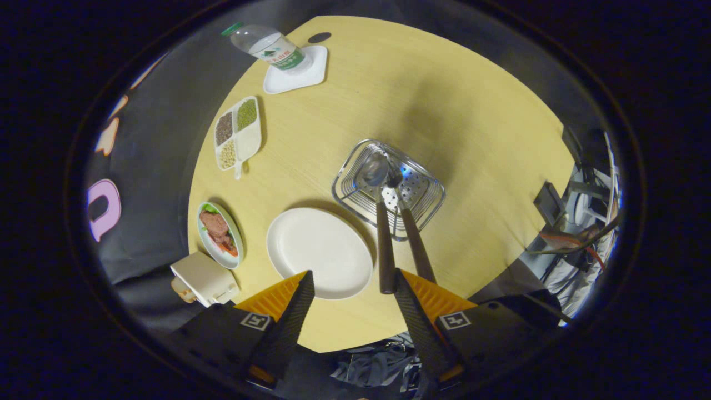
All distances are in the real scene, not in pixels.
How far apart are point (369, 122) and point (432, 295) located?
25.7 centimetres

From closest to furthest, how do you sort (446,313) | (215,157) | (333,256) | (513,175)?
1. (446,313)
2. (513,175)
3. (333,256)
4. (215,157)

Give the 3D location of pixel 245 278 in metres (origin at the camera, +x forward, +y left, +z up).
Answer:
(0.405, 0.324, -0.232)

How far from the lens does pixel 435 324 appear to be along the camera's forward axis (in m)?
0.066

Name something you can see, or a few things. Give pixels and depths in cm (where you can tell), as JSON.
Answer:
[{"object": "bottle", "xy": [266, 48]}, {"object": "square coaster", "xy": [297, 80], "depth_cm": 24.5}, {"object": "divided tray", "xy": [239, 134], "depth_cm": 28.7}, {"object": "plate", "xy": [319, 253], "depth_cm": 30.5}, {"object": "mug", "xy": [203, 278]}]

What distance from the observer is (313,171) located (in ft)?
0.924

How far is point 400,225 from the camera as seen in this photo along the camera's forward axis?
26.5 cm

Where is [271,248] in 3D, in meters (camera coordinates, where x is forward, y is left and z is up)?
(0.307, 0.167, -0.088)

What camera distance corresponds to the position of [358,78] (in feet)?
0.747

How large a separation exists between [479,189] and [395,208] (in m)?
0.131

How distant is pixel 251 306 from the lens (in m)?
0.079

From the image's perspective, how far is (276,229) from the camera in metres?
0.298

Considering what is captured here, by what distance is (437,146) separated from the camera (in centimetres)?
22.6

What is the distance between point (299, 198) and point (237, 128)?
0.235 metres

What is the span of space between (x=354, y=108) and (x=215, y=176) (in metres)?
0.377

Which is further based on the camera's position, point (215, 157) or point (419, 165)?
point (215, 157)

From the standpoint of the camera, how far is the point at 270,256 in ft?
1.004

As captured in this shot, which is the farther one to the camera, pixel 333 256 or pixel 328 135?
pixel 333 256
